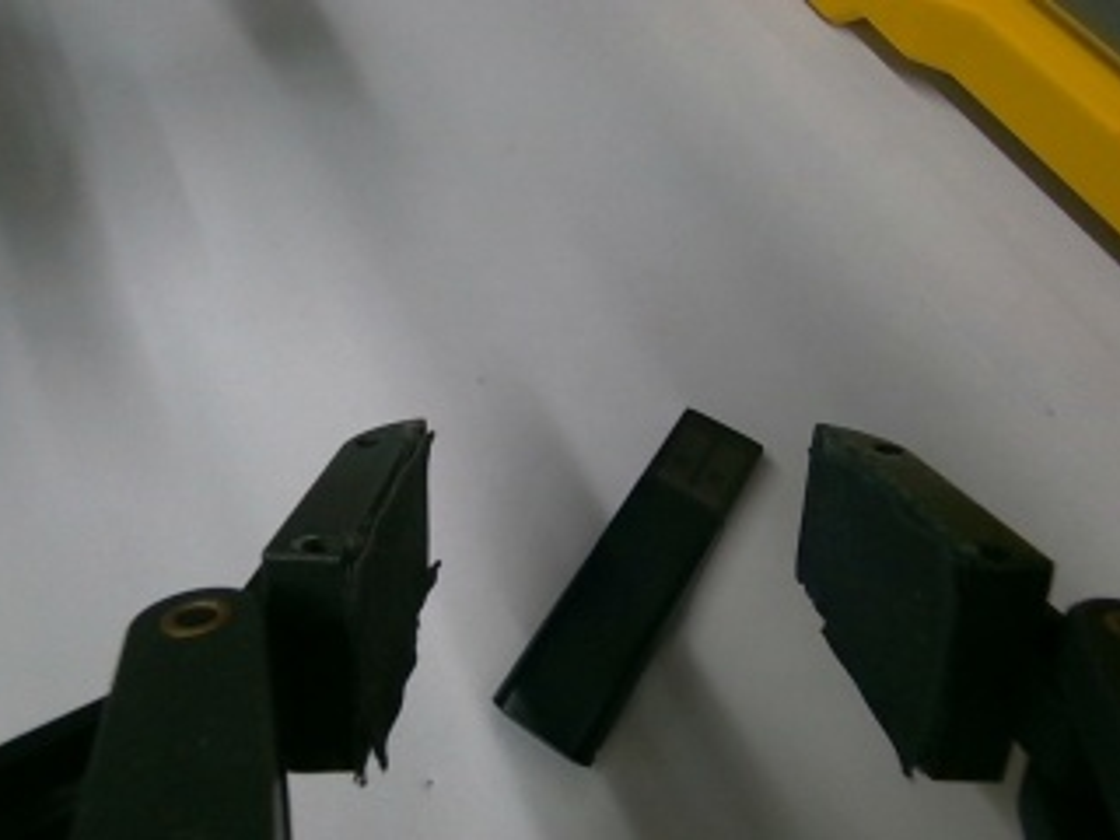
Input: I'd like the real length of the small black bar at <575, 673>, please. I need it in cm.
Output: Approximately 6.0 cm
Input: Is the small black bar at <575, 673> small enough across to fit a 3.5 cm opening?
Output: Yes
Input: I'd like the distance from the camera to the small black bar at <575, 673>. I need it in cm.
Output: Approximately 12.0 cm
